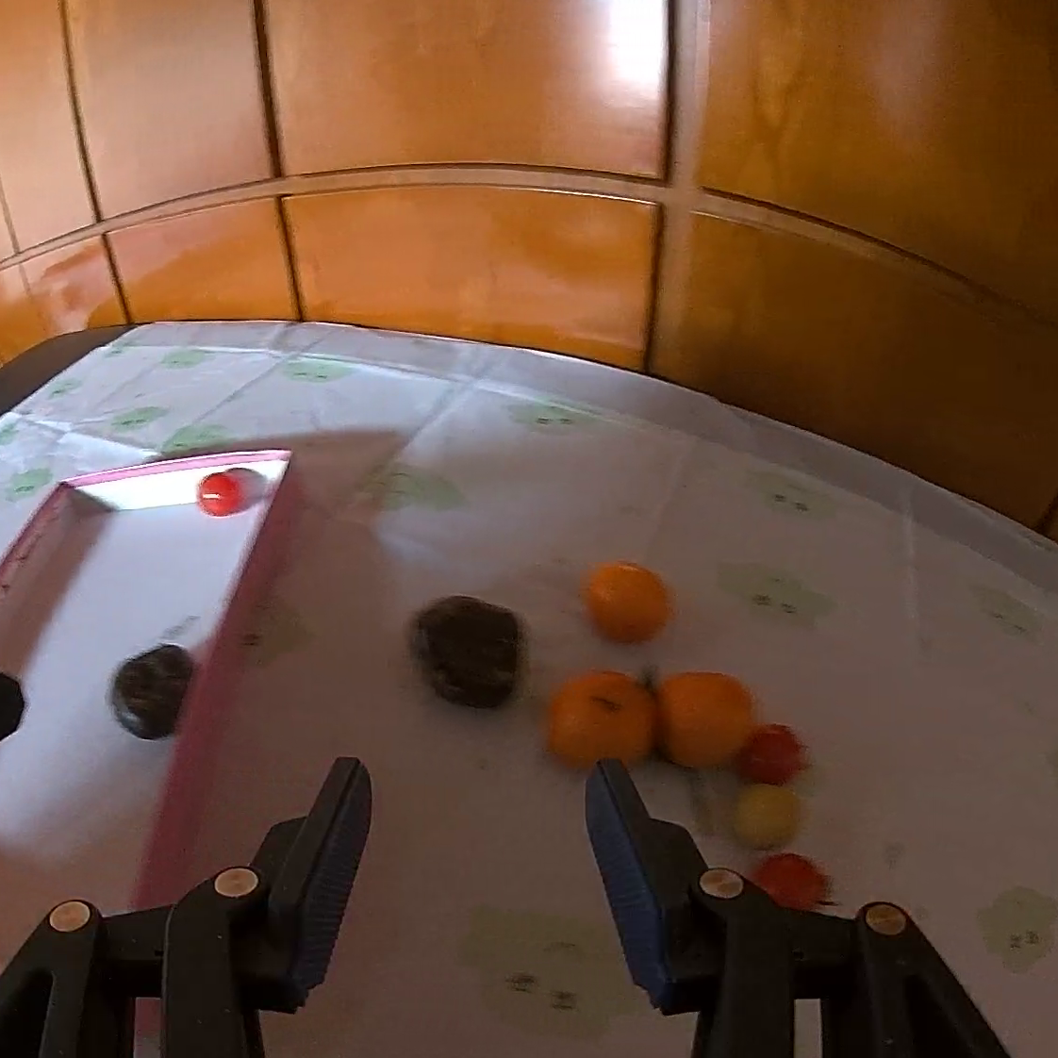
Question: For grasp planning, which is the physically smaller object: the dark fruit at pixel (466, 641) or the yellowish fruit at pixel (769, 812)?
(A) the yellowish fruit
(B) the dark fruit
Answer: A

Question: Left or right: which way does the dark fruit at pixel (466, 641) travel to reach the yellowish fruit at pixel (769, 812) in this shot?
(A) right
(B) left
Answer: A

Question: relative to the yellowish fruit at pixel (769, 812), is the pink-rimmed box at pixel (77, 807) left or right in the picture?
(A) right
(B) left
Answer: B

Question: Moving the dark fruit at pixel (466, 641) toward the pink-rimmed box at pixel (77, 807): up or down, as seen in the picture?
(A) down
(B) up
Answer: A

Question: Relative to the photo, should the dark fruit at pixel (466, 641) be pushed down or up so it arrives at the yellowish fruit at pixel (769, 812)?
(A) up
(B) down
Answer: B

